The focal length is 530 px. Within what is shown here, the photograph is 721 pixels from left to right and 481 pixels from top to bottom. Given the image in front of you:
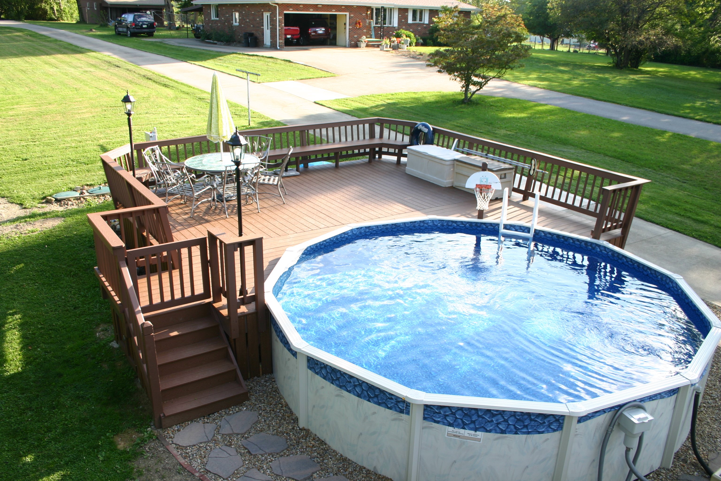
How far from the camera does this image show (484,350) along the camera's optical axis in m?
5.72

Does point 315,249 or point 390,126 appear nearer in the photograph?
point 315,249

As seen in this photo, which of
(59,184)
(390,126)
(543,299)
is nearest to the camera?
(543,299)

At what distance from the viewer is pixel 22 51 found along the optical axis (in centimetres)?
2634

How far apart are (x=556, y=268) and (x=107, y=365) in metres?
5.93

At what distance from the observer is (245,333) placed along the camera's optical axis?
5656mm

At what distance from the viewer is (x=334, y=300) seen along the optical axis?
21.5ft

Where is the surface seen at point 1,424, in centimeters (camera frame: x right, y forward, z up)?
(-327, 487, -167)

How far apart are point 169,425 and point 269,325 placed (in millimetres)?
1374

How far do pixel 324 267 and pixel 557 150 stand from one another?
377 inches

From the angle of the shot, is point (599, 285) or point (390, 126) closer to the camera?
point (599, 285)

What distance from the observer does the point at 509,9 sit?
1820cm

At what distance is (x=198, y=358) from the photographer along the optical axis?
5.50 meters

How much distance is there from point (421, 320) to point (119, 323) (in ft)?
11.2

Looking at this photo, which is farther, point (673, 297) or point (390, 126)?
point (390, 126)

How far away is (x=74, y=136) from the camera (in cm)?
1396

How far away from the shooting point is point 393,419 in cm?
441

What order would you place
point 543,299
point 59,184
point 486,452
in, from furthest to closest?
point 59,184 → point 543,299 → point 486,452

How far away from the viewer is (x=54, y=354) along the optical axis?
19.2 ft

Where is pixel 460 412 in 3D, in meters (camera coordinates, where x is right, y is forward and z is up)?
(0.79, 4.23, -1.36)

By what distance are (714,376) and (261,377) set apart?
5.04 meters

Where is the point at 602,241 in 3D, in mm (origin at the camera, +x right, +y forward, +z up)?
(3577, 7891, -16)

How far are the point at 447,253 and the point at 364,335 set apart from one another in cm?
253
